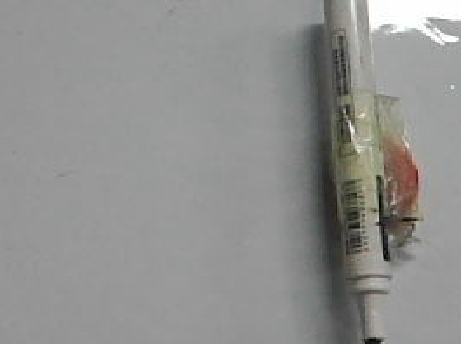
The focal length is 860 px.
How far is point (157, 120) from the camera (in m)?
0.29
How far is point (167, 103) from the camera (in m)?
0.29
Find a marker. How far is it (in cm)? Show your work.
Location: (357, 138)
Opposite edges: (332, 161), (381, 158)
Apparent size = sqrt((381 - 332)^2 + (161 - 158)^2) = 49 px
Real size ≈ 1.5 cm
Distance from the camera = focal length * real size / apparent size = 860 * 1.5 / 49 = 26.3 cm
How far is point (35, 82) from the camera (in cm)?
29.1
